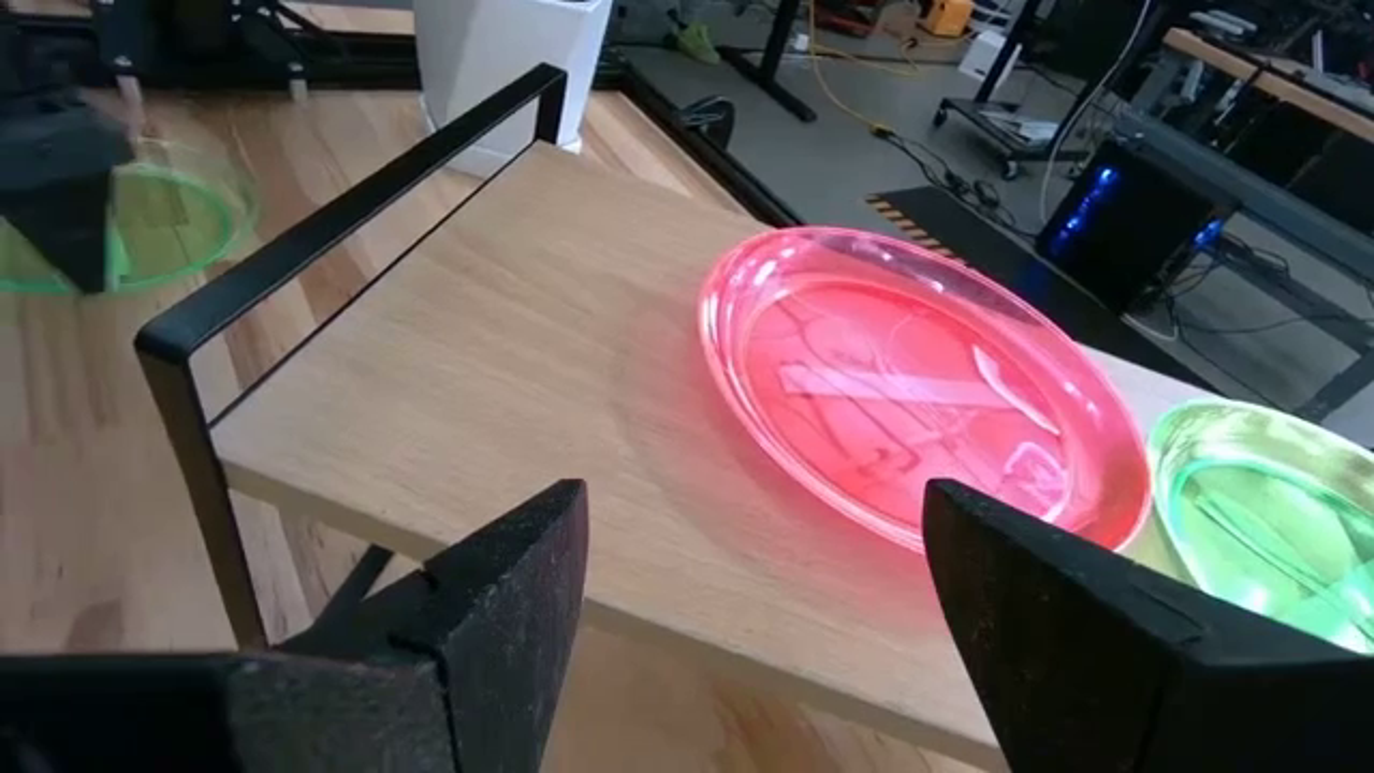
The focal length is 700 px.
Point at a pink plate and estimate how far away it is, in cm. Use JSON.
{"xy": [898, 378], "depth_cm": 24.1}
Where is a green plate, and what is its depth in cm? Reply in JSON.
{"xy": [1261, 479], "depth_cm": 25.0}
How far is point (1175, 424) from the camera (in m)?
0.253
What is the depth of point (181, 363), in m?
0.137
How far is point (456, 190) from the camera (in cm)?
52.7
